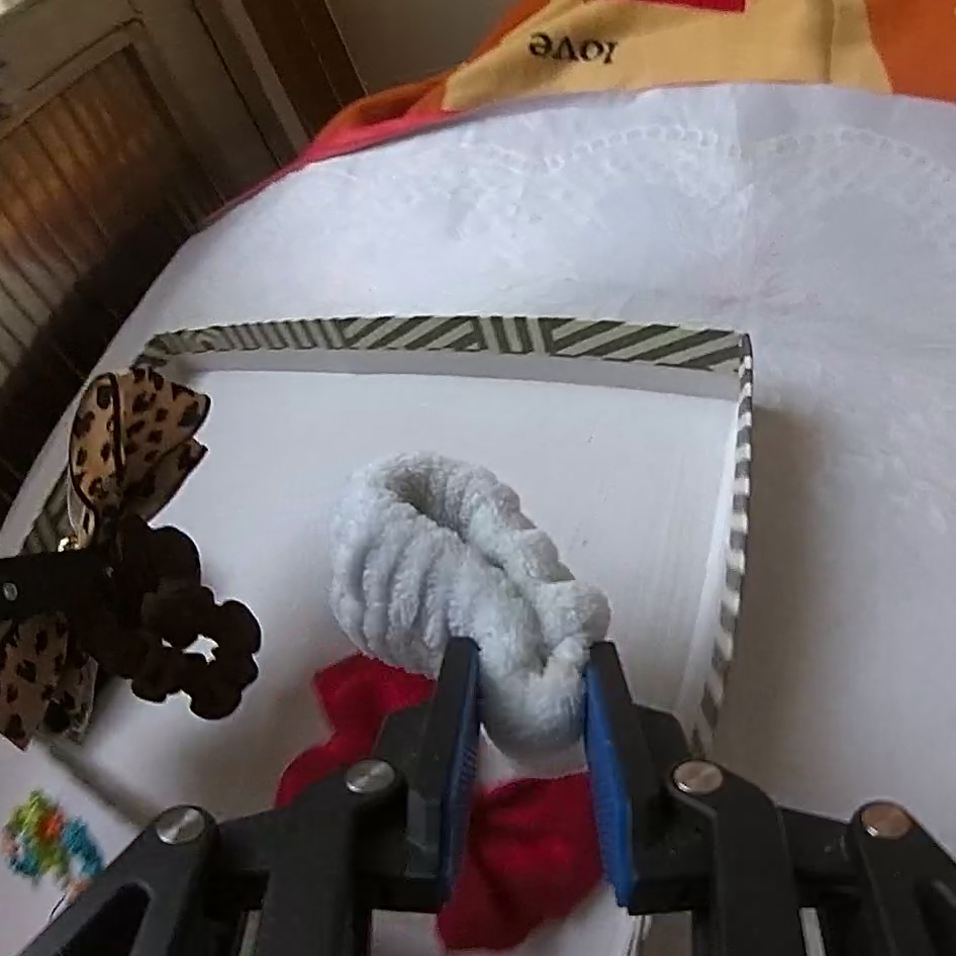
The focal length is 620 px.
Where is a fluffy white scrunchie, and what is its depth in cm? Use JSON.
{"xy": [435, 549], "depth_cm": 13.2}
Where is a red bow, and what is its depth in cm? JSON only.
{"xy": [530, 868], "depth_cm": 14.8}
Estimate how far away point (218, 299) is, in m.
0.354
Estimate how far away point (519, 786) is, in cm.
16.2
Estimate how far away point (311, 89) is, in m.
0.572
